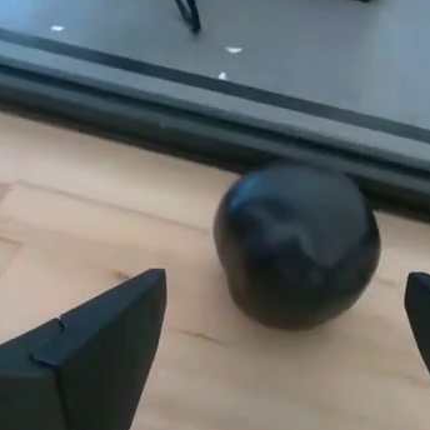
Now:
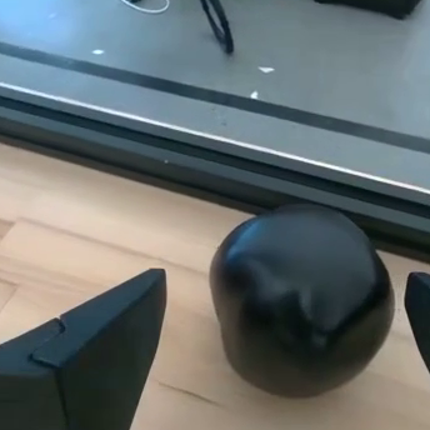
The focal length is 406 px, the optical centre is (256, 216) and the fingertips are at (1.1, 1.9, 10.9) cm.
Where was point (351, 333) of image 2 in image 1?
[346, 270]
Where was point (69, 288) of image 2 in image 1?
[72, 245]
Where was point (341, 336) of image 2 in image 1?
[338, 273]
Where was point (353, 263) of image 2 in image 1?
[346, 209]
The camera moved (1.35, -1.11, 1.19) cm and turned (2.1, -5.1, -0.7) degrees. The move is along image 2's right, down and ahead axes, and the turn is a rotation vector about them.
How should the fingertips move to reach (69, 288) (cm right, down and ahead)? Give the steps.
In image 1: (72, 245)
Lens distortion: small
With the camera's turn undone = (72, 245) rotated by (-2.1, 5.1, 0.7) degrees = (113, 257)
Shift in x = 113 - 69 = 44 px
Pixels from centre = 113 - 256 = -143 px
Depth = (focal length * move right - pixels from centre * move ahead) / shift = (406 * 1.35 - (-143) * 1.19) / 44 = (548.1 - (-170.17)) / 44 = 718.27 / 44 = 16.3 cm
Right of the camera = (x - centre x) * depth / focal length = (69 - 256) * 16.3 / 406 = -7.5 cm
Down from the camera = (y - centre y) * depth / focal length = (288 - 216) * 16.3 / 406 = 2.9 cm
Offset = (right, down, depth) - fingertips = (-7.5, 2.9, 16.3) - (1.1, 1.9, 10.9) = (-8.6, 1.0, 5.4) cm
Between the fingers? no
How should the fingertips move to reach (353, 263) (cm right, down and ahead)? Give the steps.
In image 1: (346, 209)
Lens distortion: small
With the camera's turn undone = (346, 209) rotated by (-2.1, 5.1, 0.7) degrees = (385, 225)
Shift in y = 225 - 263 = -38 px
Pixels from centre = 225 - 216 = 9 px
Depth = (focal length * move down - pixels from centre * move ahead) / shift = (406 * (-1.11) - 9 * 1.19) / (-38) = (-450.66 - 10.71) / (-38) = -461.37 / (-38) = 12.1 cm
Right of the camera = (x - centre x) * depth / focal length = (353 - 256) * 12.1 / 406 = 2.9 cm
Down from the camera = (y - centre y) * depth / focal length = (263 - 216) * 12.1 / 406 = 1.4 cm
Offset = (right, down, depth) - fingertips = (2.9, 1.4, 12.1) - (1.1, 1.9, 10.9) = (1.8, -0.5, 1.2) cm
Between the fingers? maybe
